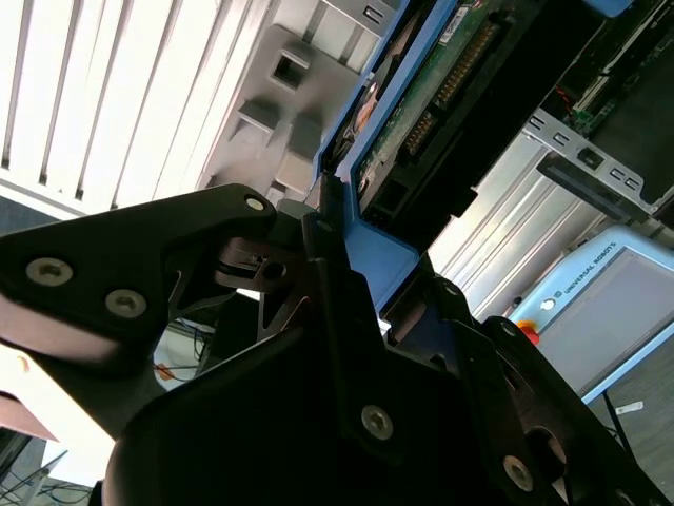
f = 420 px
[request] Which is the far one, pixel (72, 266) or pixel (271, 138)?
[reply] pixel (271, 138)
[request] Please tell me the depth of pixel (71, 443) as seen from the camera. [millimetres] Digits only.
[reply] 69
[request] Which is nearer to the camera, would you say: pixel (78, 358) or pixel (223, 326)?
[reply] pixel (78, 358)
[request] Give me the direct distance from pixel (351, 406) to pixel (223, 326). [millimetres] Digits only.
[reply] 1361
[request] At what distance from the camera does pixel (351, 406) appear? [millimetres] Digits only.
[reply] 67
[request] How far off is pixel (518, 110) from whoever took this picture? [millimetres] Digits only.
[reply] 111
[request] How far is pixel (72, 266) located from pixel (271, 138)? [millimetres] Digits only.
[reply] 387
